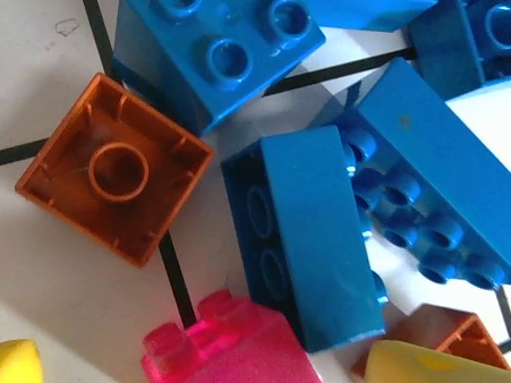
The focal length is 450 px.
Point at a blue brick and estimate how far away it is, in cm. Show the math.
Location: (297, 224)
Endpoints: (272, 136), (333, 346)
Span in pixels = sqrt((333 - 272)^2 + (346 - 136)^2) = 219 px
Actual span: about 4.7 cm
Depth = focal length * actual span / span in pixels = 450 * 4.7 / 219 = 9.7 cm
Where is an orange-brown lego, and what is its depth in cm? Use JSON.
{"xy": [116, 171], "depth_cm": 10.6}
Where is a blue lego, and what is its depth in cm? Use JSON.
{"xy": [214, 26], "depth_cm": 8.7}
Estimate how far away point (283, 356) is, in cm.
9.4
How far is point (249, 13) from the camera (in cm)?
8.9
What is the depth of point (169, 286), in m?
0.121
